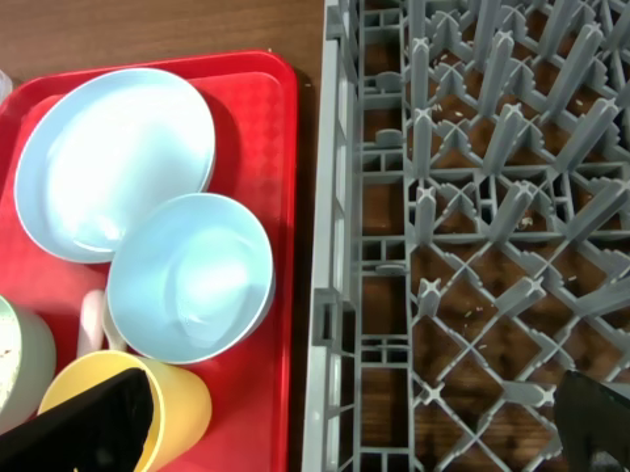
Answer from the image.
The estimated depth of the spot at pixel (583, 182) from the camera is 11.3in.
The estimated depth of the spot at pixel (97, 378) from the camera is 10.7in.
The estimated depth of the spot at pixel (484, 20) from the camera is 11.6in.
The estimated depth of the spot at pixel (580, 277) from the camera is 11.2in.
